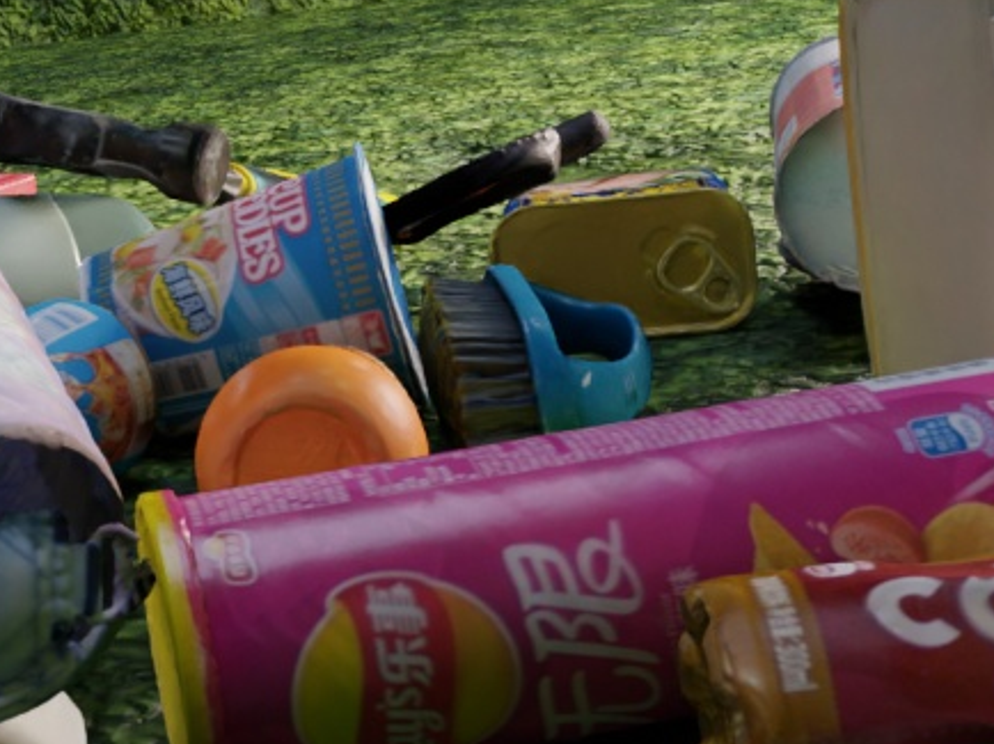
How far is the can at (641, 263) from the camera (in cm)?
84.9
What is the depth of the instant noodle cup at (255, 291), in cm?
75.7
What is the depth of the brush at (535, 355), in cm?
68.8
